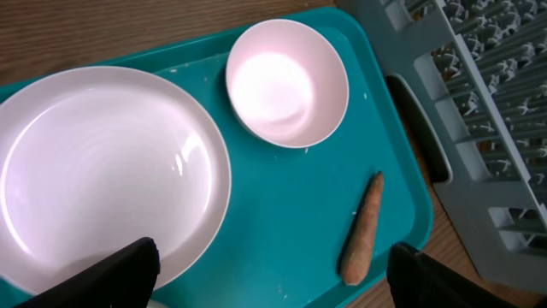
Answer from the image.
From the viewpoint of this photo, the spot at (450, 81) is 11.2 inches away.
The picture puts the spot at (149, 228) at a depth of 9.5 inches.
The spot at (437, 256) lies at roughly 14.1 inches from the camera.
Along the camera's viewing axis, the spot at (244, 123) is 9.6 inches out.
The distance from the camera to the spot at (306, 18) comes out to 12.1 inches.
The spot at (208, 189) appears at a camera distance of 10.1 inches.
